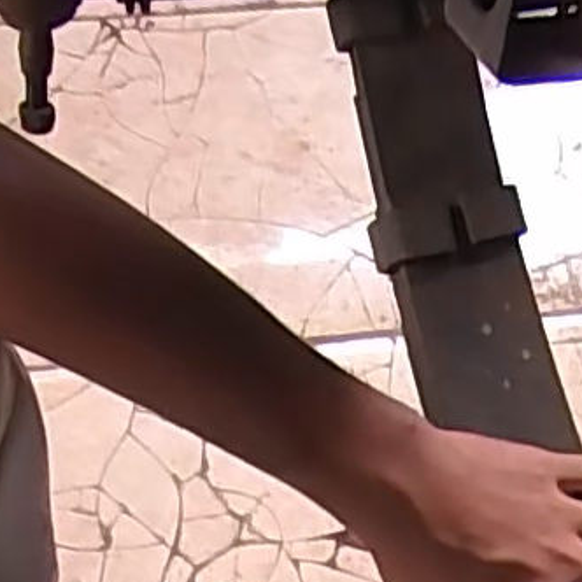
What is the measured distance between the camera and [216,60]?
103.5 centimetres

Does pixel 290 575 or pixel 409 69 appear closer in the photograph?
pixel 409 69

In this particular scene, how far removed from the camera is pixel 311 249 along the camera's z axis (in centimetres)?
92.5

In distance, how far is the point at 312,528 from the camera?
76.3 centimetres

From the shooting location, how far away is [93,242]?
1.118 ft

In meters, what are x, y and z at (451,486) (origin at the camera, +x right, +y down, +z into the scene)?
(0.063, 0.077, 0.410)

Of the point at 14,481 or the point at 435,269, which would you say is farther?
the point at 435,269

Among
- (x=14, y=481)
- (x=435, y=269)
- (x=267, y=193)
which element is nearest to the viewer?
(x=14, y=481)

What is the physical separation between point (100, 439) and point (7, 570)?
1.188 feet

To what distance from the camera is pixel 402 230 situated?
529 mm

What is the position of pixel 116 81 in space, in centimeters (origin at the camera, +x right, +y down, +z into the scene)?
(-16.2, -19.4, 98.3)

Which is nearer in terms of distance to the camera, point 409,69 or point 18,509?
point 18,509

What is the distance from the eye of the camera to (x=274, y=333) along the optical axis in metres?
0.38

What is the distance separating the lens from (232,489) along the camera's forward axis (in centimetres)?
77.5

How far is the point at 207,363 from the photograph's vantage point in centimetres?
36.8

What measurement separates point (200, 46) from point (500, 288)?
1.925ft

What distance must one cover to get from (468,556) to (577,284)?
21.70 inches

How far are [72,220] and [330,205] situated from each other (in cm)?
60.8

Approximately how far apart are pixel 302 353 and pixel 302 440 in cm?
3.3

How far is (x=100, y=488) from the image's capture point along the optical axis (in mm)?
764

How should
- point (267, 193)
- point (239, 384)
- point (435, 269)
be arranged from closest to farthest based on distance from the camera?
point (239, 384)
point (435, 269)
point (267, 193)

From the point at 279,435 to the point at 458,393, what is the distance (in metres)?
0.15

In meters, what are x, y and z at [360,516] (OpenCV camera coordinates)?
(0.027, 0.087, 0.402)
